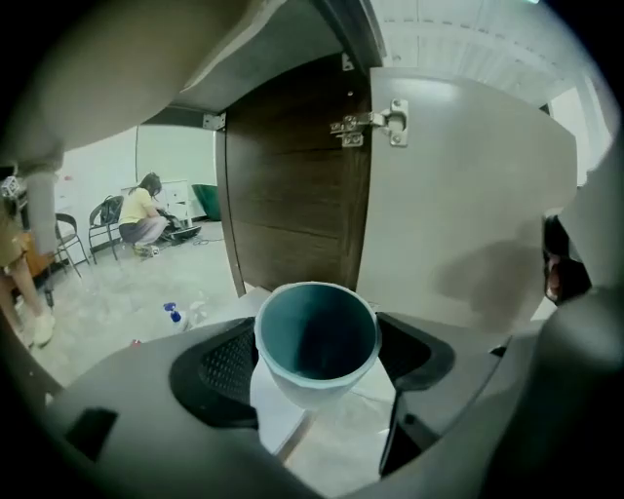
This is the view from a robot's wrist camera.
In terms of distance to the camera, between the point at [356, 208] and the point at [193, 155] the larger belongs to the point at [193, 155].
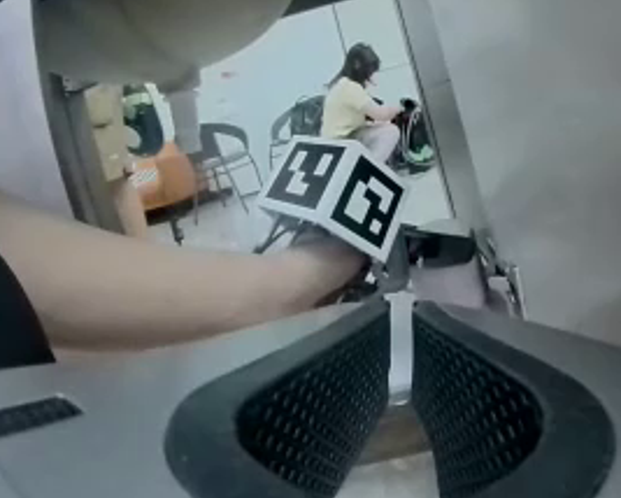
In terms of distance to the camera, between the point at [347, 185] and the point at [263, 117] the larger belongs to the point at [263, 117].
